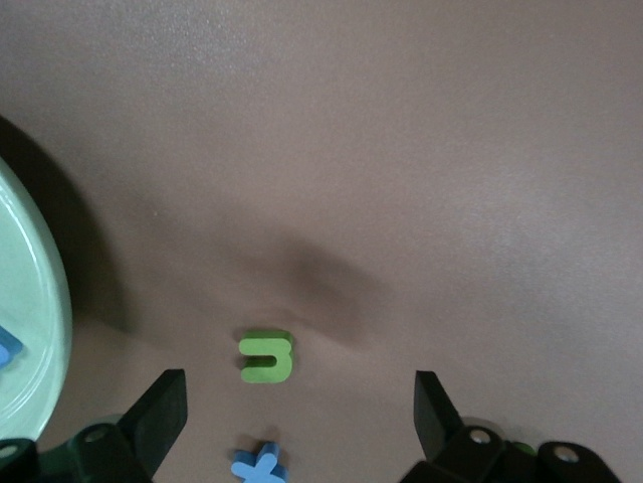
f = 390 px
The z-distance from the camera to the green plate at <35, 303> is 6.8 inches.
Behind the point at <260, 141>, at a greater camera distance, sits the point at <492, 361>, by 1.0 inches.
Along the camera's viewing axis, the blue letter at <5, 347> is 6.7 inches out.
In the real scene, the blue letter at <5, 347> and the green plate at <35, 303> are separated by 0.9 inches, point to point.
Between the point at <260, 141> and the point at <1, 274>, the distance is 5.1 inches.
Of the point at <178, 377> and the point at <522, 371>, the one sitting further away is the point at <522, 371>.
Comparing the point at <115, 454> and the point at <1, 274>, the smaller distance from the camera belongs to the point at <115, 454>.
